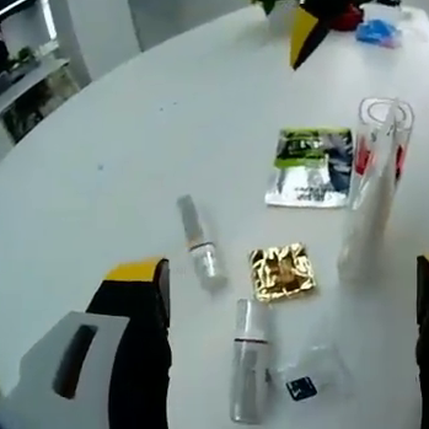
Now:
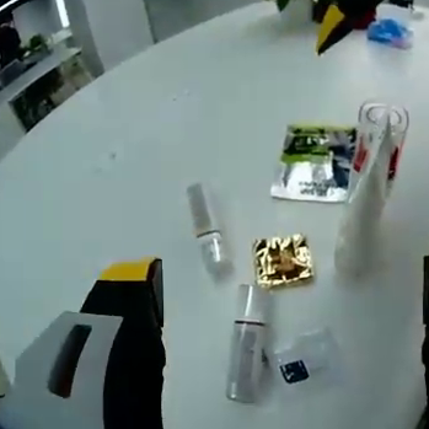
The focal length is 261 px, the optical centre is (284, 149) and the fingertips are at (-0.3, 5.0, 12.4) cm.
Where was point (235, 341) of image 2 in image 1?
[236, 361]
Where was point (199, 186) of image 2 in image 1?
[190, 197]
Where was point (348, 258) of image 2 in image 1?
[355, 267]
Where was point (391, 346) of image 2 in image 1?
[401, 355]
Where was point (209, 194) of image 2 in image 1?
[200, 206]
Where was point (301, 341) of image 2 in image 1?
[307, 356]
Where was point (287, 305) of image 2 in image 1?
[289, 319]
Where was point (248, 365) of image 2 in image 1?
[251, 386]
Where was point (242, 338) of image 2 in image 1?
[243, 358]
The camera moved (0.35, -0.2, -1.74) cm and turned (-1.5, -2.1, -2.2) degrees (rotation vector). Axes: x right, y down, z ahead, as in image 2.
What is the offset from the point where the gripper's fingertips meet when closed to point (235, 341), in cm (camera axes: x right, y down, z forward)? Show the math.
Match in image 1: (236, 361)
Lens distortion: too large to triangulate
Depth ≈ 18.4 cm
Right of the camera ≈ -4.4 cm
Down from the camera ≈ 17.1 cm
From the fingertips = (right, down, depth) - fingertips = (-4.4, 17.1, 18.4) - (-0.3, 5.0, 12.4) = (-4.1, 12.1, 6.0) cm
Between the fingers? no
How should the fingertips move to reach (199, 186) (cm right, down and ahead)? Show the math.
Match in image 1: (190, 197)
Lens distortion: small
Corrected for the turn = (190, 197) rotated by (1.5, 2.1, 2.2) degrees = (199, 186)
Shift in x = 199 - 199 = 0 px, too small to triangulate
Depth ≈ 32.6 cm
Right of the camera ≈ -11.1 cm
Down from the camera ≈ 4.8 cm
From the fingertips = (right, down, depth) - fingertips = (-11.1, 4.8, 32.6) - (-0.3, 5.0, 12.4) = (-10.8, -0.2, 20.2) cm
Between the fingers? no
